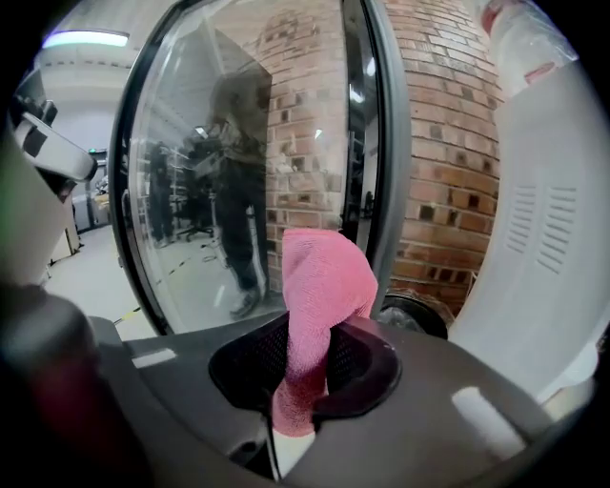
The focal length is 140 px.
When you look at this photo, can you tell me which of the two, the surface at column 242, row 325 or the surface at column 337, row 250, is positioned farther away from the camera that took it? surface at column 337, row 250
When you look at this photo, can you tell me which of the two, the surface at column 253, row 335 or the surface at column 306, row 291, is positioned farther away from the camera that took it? surface at column 306, row 291
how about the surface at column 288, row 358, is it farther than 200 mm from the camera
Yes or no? No
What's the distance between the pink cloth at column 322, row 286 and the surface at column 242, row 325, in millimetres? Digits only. 52
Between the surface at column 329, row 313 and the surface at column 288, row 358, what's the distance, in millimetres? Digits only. 47
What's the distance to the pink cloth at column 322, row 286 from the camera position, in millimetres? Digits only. 86
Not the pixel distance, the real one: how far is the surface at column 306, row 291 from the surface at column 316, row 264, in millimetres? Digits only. 18
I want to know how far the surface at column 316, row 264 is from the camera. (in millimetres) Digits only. 91
